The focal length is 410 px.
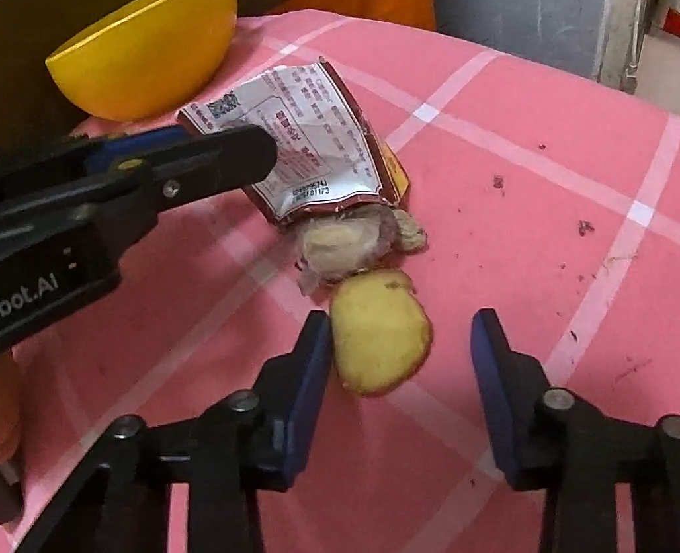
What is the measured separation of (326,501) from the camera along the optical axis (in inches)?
4.07

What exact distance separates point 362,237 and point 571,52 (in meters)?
0.543

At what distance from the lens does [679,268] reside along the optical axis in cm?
10.2

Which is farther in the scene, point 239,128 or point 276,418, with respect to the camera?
point 239,128

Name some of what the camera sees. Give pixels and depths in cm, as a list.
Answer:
- yellow potato slice (381, 339): 11.4 cm

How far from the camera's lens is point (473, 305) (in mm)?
123

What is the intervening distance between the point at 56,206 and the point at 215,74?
182 mm

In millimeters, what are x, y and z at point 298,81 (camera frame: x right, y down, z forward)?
(-14, -58, 111)

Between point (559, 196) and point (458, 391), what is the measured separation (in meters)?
0.081

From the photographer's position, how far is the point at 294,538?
0.099 meters

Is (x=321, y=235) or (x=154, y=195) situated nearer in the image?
(x=154, y=195)

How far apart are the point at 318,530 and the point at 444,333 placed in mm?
71

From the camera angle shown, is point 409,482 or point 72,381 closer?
point 409,482

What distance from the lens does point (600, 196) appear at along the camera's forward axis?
126mm

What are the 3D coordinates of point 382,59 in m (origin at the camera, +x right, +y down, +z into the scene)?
(0.020, -0.116, 0.195)

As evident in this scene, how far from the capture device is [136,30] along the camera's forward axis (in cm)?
15.9

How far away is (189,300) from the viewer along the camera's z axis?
15.0cm

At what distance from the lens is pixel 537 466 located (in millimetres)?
63
